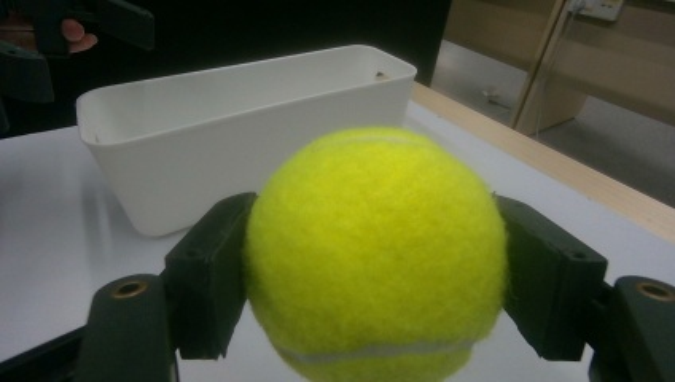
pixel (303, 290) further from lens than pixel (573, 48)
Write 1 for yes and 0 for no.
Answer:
0
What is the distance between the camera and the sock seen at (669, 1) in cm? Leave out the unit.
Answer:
not in frame
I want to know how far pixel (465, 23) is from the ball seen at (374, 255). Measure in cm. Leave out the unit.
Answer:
205.2
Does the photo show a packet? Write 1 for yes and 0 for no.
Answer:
0
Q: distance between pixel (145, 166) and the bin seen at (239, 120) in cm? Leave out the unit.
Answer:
7.0
